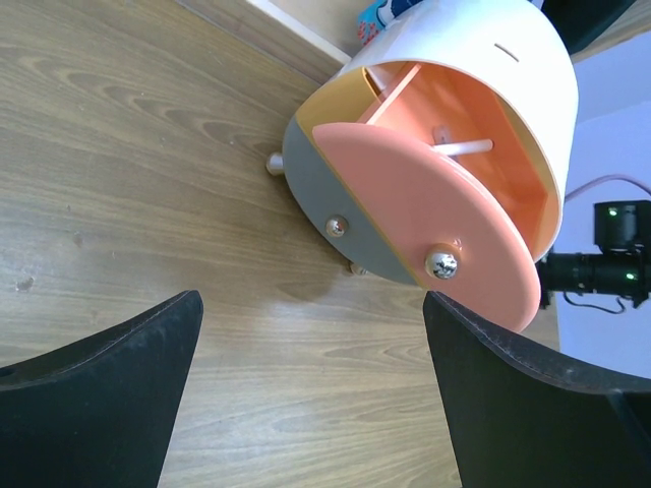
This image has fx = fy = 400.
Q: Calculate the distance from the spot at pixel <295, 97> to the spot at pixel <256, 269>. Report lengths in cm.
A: About 21.4 centimetres
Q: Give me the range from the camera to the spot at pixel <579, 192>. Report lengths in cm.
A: About 93.2 centimetres
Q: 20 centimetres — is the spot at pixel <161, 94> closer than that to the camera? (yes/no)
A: No
